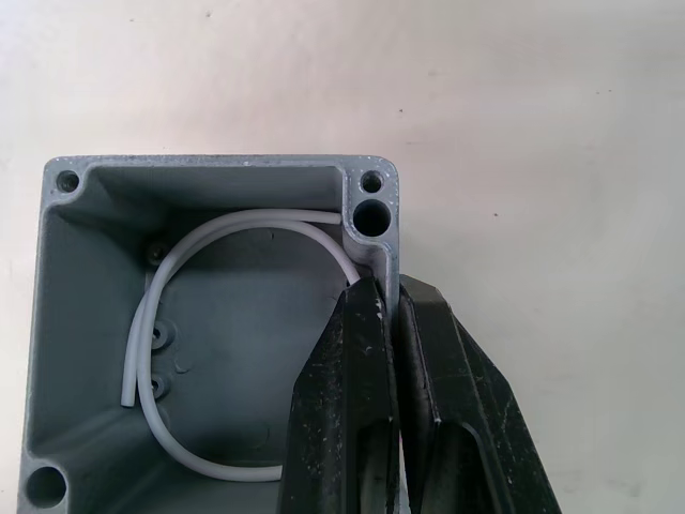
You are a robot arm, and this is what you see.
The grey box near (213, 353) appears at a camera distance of 11.2 centimeters.
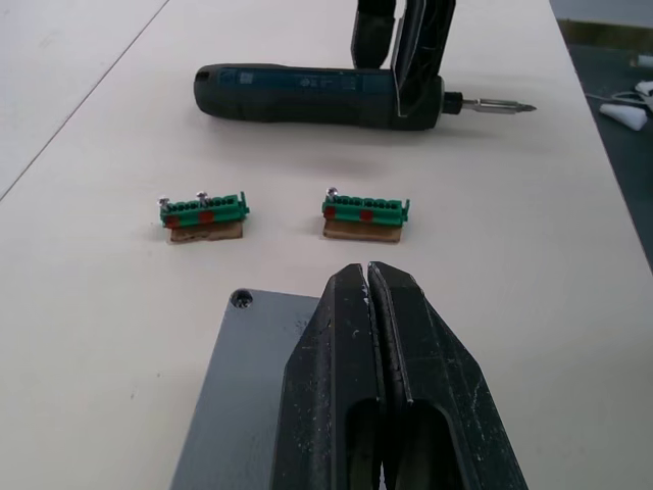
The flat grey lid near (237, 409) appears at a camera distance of 11.8 centimeters.
